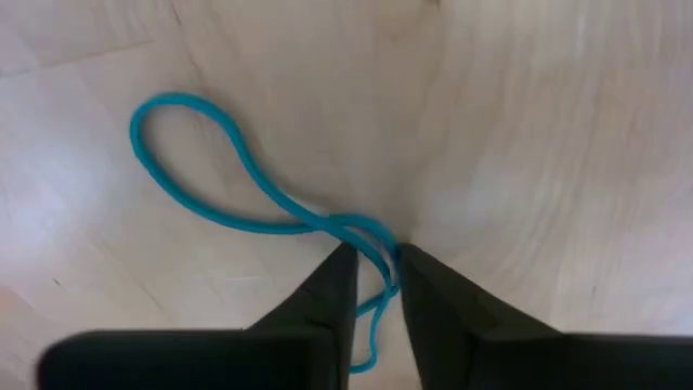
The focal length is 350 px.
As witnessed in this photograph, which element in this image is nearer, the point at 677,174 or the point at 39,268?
the point at 677,174

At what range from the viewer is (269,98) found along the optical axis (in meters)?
0.08

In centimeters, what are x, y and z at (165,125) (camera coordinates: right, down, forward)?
(-4.4, -1.7, 8.5)

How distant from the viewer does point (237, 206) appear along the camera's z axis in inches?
3.93

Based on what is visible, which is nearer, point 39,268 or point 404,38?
point 404,38

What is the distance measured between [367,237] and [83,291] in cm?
10.2

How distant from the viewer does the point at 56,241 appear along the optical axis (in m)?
0.11

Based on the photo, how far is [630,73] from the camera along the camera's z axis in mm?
77

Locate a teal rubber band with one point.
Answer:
[260, 206]

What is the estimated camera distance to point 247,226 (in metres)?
0.10

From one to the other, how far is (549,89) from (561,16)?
0.050ft

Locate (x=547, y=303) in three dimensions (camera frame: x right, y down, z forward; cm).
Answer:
(7.2, 3.8, 12.5)

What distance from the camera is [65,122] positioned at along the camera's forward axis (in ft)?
0.28

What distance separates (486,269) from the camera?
0.376 feet

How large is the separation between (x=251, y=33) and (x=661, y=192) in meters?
0.11

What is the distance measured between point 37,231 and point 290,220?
0.254 ft

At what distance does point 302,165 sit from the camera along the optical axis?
0.09m

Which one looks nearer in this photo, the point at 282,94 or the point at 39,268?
the point at 282,94
